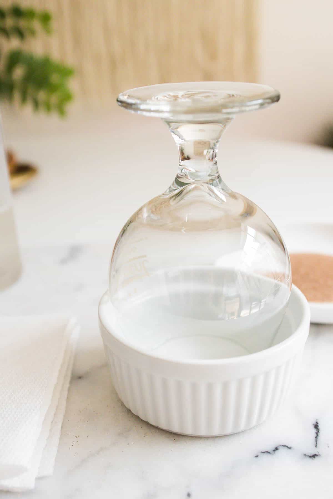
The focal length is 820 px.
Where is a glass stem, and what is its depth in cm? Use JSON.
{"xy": [197, 152], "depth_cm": 38.4}
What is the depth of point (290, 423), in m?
0.41
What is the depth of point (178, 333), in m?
0.42
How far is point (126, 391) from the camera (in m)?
0.40
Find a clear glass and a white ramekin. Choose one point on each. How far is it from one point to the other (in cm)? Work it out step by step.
Clear glass: at (199, 239), depth ≈ 39.7 cm
White ramekin: at (206, 380), depth ≈ 37.3 cm
Difference across the image ≈ 6.4 cm
Depth difference = 39.7 - 37.3 = 2.4 cm
Straight-line distance = sqrt(difference across the image^2 + depth difference^2) = sqrt(6.4^2 + 2.4^2) = 6.8 cm
